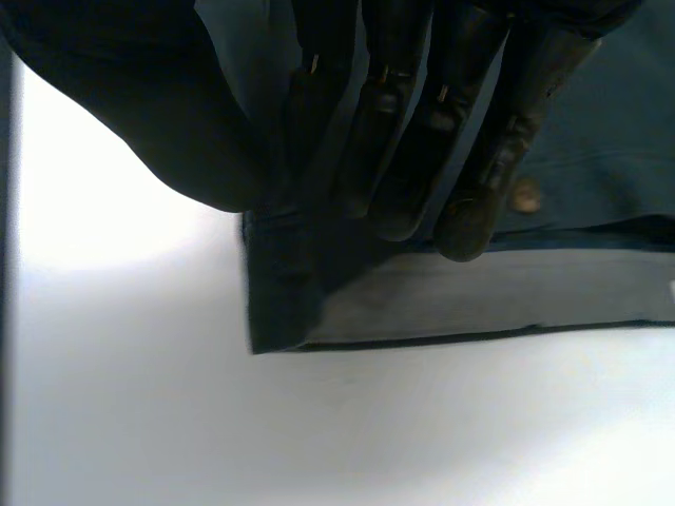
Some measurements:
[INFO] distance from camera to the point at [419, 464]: 23.2 cm
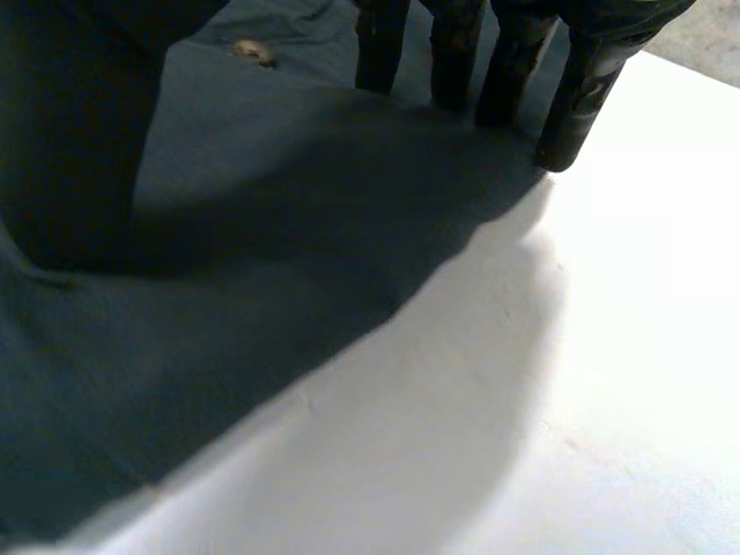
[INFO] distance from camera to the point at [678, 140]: 31.9 cm
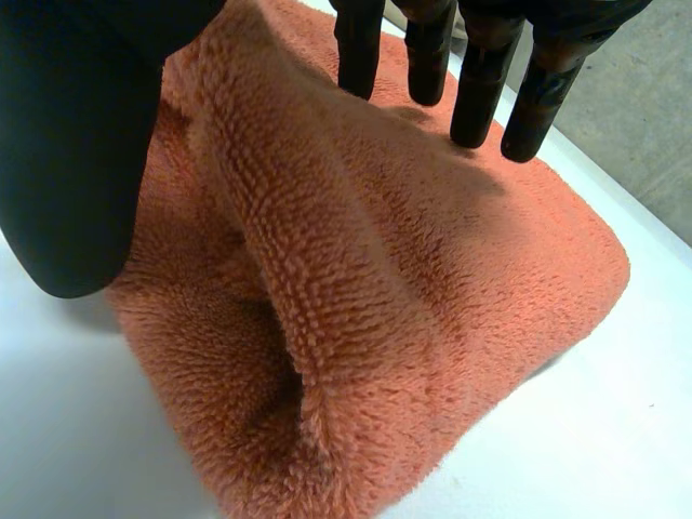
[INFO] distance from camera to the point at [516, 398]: 16.1 cm
